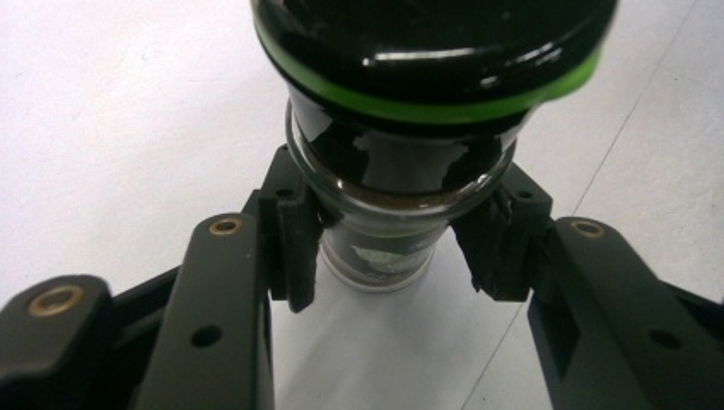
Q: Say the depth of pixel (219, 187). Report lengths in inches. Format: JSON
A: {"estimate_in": 5.7}
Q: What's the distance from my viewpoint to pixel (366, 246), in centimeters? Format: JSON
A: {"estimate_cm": 7.4}
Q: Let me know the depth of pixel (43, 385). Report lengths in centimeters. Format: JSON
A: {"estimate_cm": 3.8}
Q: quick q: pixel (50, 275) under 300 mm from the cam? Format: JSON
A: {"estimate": true}
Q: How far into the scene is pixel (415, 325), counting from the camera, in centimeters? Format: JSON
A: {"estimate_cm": 12.5}
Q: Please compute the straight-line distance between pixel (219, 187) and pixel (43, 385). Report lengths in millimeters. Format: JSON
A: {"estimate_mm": 111}
